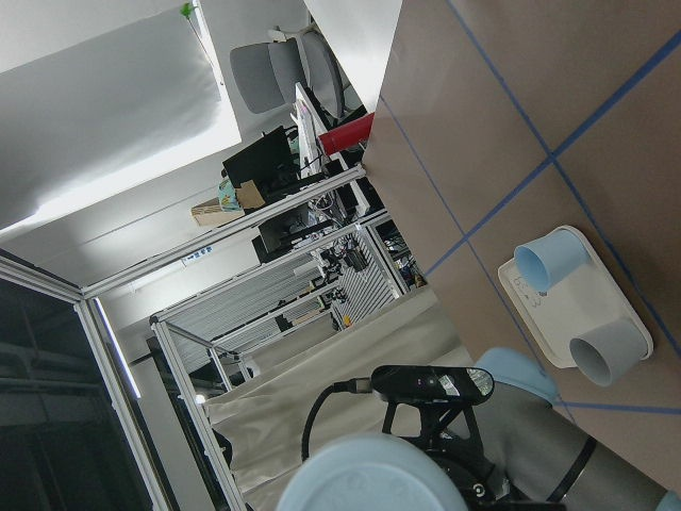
Quick one: depth of pixel (513,114) (millimeters)? Format: JSON
Answer:
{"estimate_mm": 742}
Depth reading at pixel (251,174) (millimeters)? Format: JSON
Answer:
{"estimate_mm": 2320}
Estimate the true distance between pixel (277,376) and pixel (298,199). [millimeters] Format: JSON
Answer:
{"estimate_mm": 804}
Figure out whether pixel (298,199) or pixel (609,160) is nearer the camera. Format: JSON
Answer:
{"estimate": "pixel (609,160)"}
